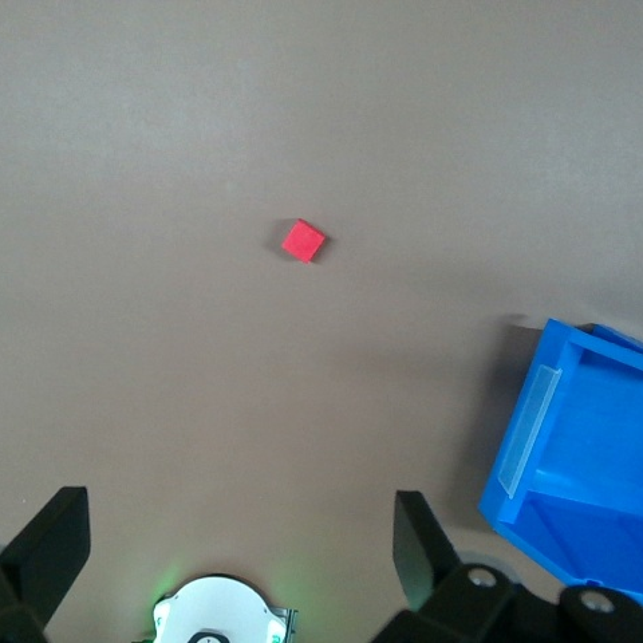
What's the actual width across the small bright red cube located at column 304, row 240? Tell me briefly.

The small bright red cube located at column 304, row 240 has a width of 0.037 metres.

